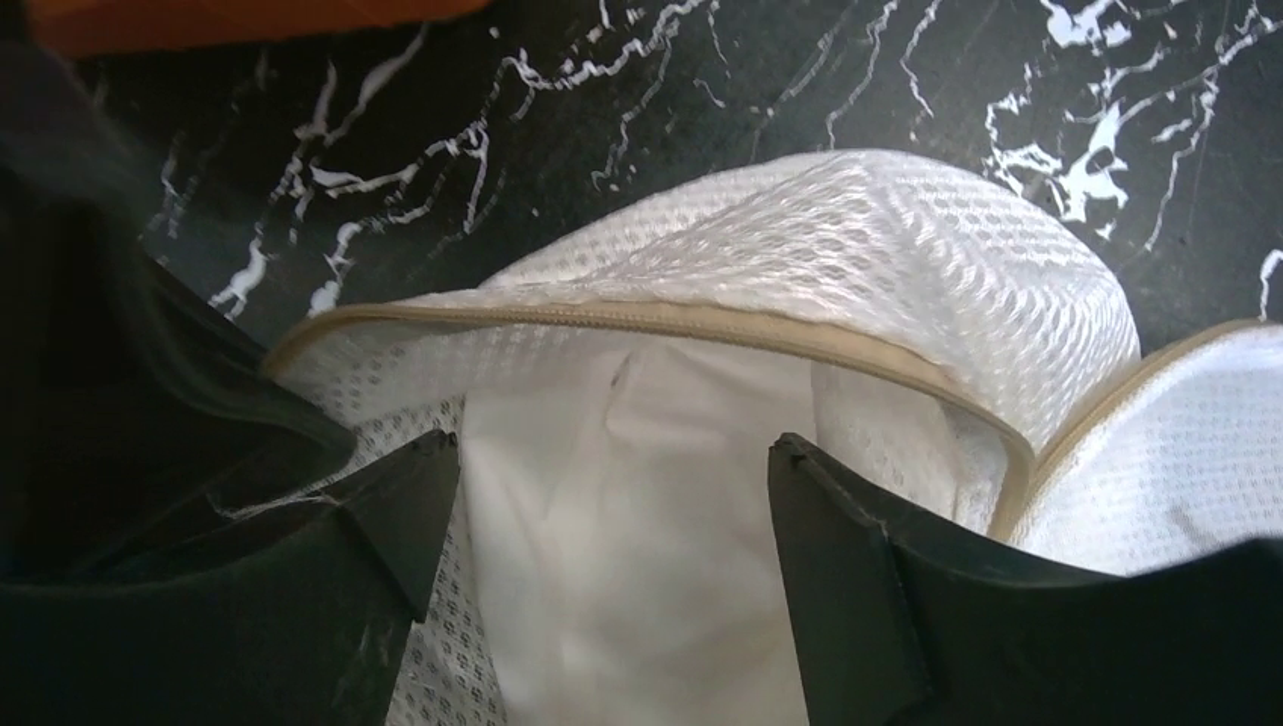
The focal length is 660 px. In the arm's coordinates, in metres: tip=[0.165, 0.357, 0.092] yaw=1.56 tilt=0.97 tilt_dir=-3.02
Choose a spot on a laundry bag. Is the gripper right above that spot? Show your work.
Laundry bag: pixel (680, 362)
Going straight down, the gripper lands at: (640, 443)
Gap right in the picture ≈ 0.013 m
Gap up in the picture ≈ 0.023 m
Picture right, in the arm's axes = (cos(yaw), sin(yaw)) = (cos(1.56), sin(1.56)) = (0.011, 1.000)
Picture up, in the arm's axes = (-sin(yaw), cos(yaw)) = (-1.000, 0.011)
Move = gap right × picture right + gap up × picture up = 0.013 × (0.011, 1.000) + 0.023 × (-1.000, 0.011) = (-0.023, 0.013) m
Target = tip + move = (0.165, 0.357) + (-0.023, 0.013) = (0.142, 0.370) m
Distance to move = √((-0.023)² + 0.013²) = 0.026 m
Lined up (within 0.02 m)? 0.026 ≥ 0.02, so no
